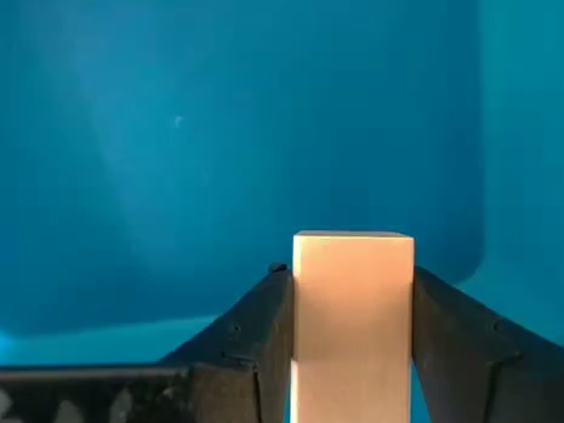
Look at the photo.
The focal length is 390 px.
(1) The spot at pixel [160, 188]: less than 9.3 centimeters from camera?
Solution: Nope
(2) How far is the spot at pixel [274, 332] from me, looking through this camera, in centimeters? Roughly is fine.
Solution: 7 centimeters
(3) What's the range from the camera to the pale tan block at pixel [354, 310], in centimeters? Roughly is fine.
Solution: 10 centimeters
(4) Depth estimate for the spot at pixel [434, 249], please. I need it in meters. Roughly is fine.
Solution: 0.16 meters
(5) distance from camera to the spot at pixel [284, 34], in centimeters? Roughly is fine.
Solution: 14 centimeters
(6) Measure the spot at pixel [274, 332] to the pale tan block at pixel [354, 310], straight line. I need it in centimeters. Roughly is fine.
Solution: 3 centimeters
